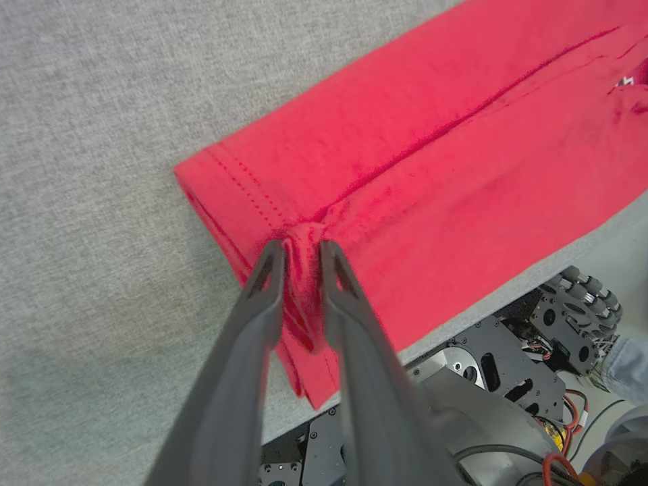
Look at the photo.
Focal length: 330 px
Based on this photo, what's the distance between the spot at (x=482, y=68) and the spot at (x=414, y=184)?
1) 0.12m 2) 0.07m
2)
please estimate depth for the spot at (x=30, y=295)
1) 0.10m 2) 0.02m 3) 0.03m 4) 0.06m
1)
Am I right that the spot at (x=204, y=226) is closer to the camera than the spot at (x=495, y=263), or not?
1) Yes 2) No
1)
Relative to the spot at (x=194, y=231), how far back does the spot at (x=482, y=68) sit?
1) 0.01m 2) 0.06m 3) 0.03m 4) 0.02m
3)
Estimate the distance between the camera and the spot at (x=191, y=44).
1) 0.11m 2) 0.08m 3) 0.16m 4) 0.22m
1)
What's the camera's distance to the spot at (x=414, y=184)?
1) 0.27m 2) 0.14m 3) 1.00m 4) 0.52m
2)
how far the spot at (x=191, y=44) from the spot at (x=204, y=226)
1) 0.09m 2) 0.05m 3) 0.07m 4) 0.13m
3)
